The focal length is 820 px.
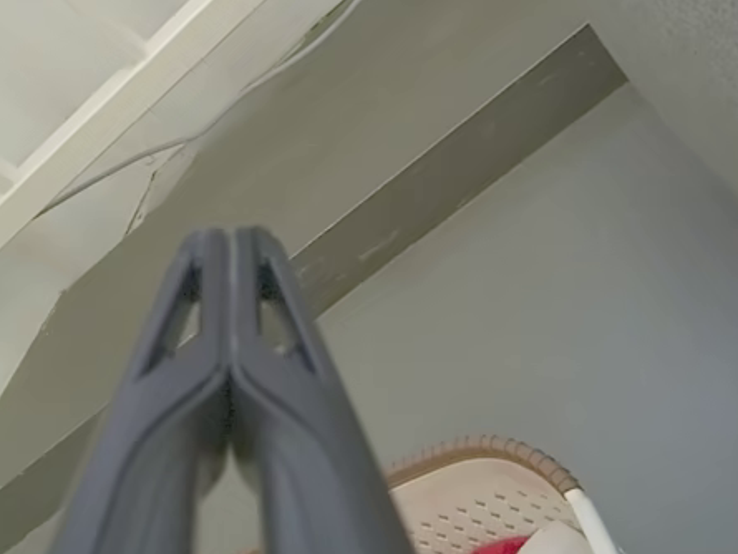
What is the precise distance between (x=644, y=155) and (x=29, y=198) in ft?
1.817

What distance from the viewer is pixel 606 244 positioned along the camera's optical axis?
633mm

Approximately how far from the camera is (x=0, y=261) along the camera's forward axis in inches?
36.70

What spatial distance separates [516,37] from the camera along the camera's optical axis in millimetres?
697

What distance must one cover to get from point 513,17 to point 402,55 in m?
0.121

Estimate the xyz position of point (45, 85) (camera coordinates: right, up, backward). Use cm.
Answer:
(-39.8, 23.8, -94.3)

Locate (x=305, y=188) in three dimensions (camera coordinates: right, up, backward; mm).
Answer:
(-57, 85, -772)

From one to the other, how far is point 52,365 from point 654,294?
2.106 feet

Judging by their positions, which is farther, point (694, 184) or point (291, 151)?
point (291, 151)

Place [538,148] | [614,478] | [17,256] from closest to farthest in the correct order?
[614,478] → [538,148] → [17,256]

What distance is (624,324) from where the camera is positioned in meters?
0.591

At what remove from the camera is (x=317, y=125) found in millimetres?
822

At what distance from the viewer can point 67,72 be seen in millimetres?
942

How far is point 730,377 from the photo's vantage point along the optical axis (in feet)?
1.751

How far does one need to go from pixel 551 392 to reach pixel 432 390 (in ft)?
0.313

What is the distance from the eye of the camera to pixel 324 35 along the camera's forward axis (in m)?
0.839

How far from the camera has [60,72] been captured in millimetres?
939

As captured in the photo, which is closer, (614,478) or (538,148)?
(614,478)

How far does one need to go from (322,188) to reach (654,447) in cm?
35.3

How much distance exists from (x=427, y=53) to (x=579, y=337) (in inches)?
12.06

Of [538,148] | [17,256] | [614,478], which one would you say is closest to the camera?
[614,478]

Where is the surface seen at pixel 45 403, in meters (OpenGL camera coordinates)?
(-0.352, -0.143, -0.864)
